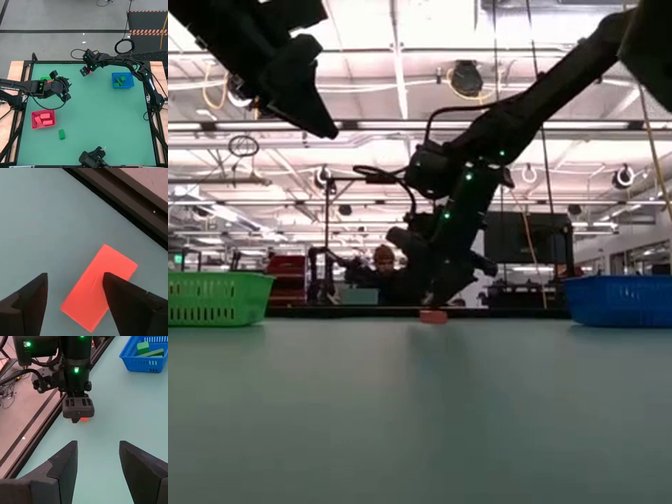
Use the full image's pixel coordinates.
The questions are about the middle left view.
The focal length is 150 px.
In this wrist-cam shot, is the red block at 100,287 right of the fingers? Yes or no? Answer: Yes
